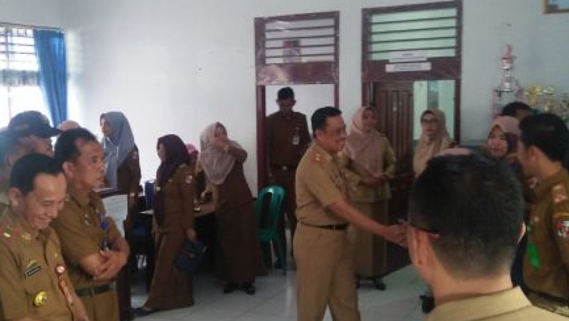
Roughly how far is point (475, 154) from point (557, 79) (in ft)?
14.9

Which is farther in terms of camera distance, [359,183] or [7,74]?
[7,74]

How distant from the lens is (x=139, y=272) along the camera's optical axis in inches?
228

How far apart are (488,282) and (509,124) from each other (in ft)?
10.8

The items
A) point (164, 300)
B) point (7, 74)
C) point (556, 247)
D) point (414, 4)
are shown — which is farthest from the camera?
point (7, 74)

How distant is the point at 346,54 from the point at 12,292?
4.78 m

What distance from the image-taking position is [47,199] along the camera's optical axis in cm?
195

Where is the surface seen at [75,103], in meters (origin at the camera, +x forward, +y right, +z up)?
(7.75, -2.78, 0.76)

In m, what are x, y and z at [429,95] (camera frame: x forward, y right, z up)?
(6.14, 1.50, 0.67)

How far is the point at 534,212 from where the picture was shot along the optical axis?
250cm

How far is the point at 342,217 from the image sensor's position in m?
3.33

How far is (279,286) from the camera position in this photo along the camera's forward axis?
5313 millimetres

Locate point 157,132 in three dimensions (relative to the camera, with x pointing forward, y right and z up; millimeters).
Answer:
(7291, -1588, 351)

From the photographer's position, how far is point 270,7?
6.44 metres

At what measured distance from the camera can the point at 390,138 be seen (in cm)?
602

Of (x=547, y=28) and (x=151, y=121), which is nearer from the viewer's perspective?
(x=547, y=28)

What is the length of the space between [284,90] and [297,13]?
2.91ft

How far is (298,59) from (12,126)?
155 inches

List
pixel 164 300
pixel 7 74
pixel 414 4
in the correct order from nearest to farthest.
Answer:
pixel 164 300
pixel 414 4
pixel 7 74

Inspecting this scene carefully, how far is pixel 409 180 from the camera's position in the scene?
593 centimetres

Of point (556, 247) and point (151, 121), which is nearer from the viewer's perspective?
point (556, 247)

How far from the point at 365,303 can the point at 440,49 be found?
2482mm

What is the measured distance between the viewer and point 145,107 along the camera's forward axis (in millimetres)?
7321
